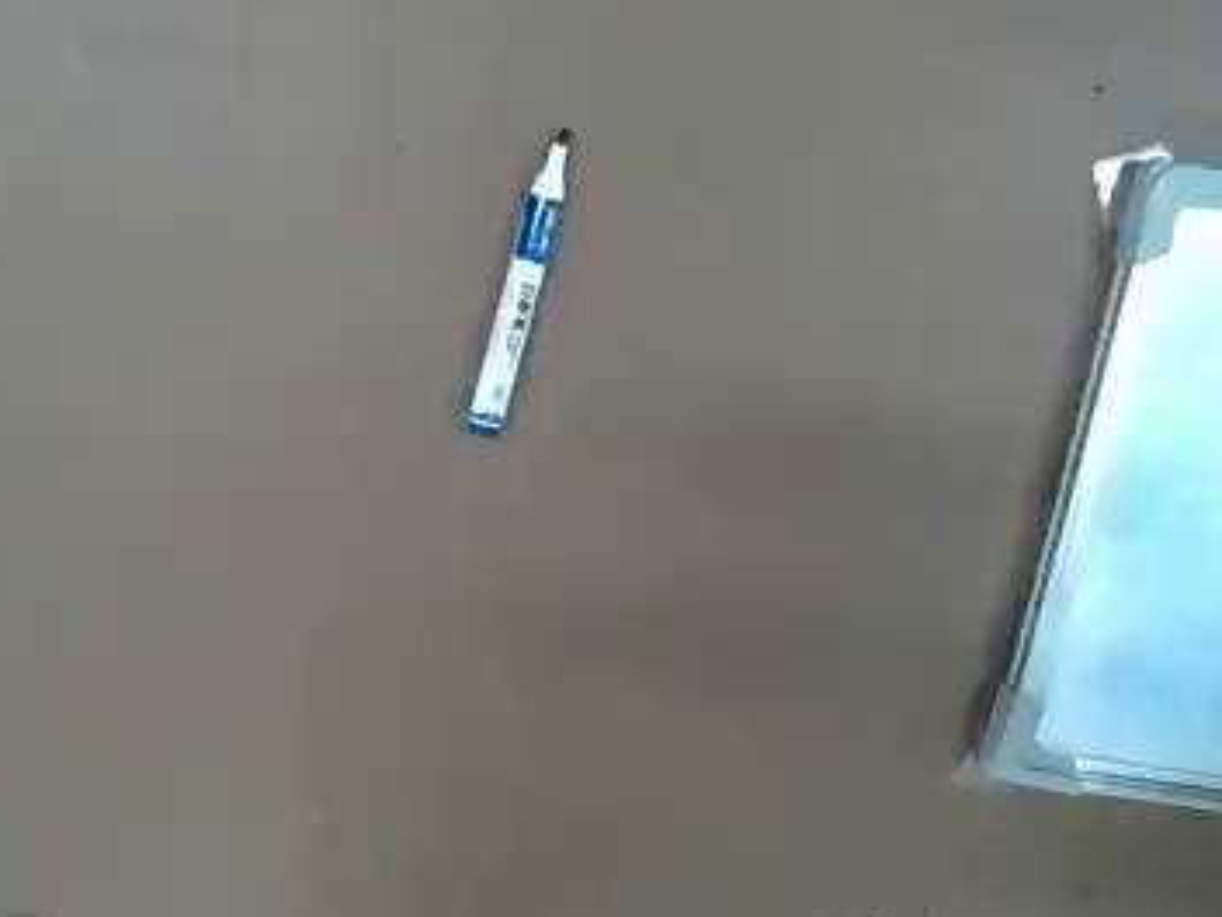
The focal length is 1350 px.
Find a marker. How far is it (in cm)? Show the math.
Location: (550, 192)
Endpoints: (483, 432), (565, 130)
Span in the image = √((565 − 483)² + (432 − 130)²) = 313 px
True span ≈ 13.6 cm
Depth = focal length × true span ÷ span in the image = 1350 × 13.6 ÷ 313 = 58.7 cm
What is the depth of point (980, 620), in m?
0.643
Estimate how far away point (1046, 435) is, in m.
0.625
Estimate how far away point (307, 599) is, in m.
0.626
